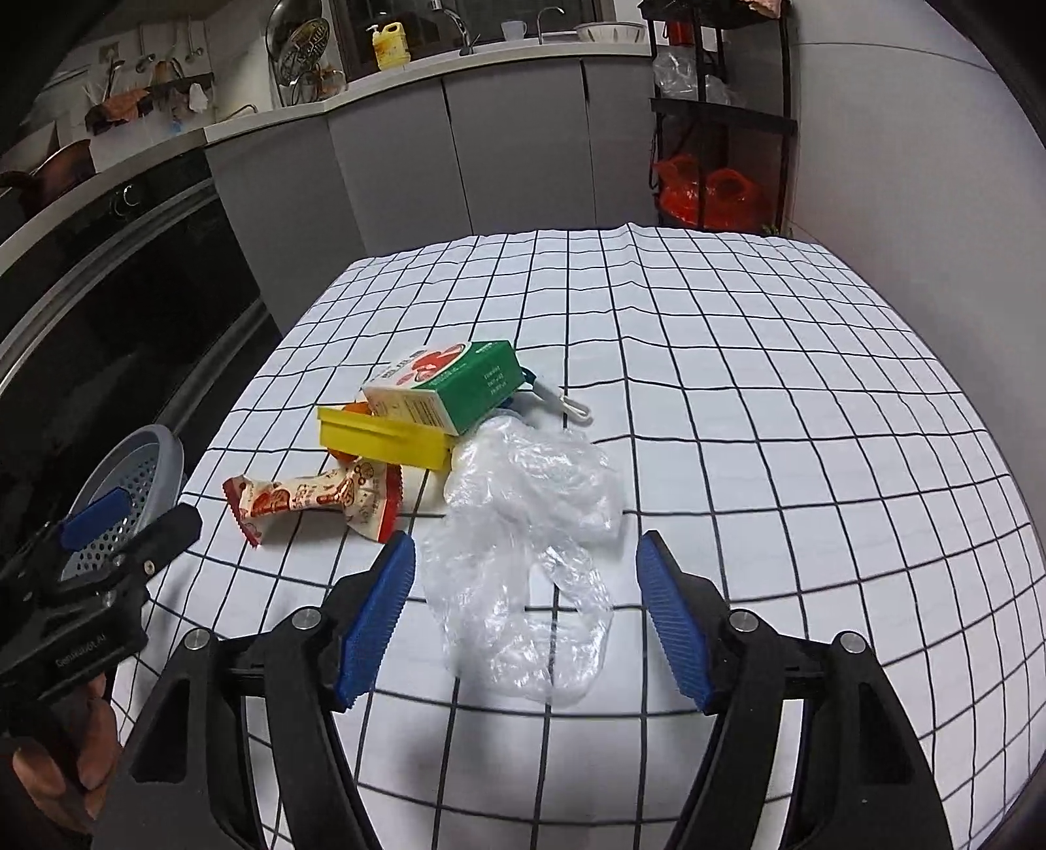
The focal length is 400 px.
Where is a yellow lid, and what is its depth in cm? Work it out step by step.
Pixel: (376, 438)
Edges: (378, 460), (386, 418)
Size in pixels = sqrt((386 - 378)^2 + (460 - 418)^2) = 43 px
True size ≈ 1.9 cm
Distance from the camera = focal length * true size / size in pixels = 400 * 1.9 / 43 = 17.7 cm
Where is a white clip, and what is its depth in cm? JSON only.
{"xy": [550, 393], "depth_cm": 22.9}
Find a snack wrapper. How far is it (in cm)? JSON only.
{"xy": [365, 488], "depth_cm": 19.1}
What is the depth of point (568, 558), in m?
0.175
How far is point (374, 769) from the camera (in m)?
0.119
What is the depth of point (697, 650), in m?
0.068
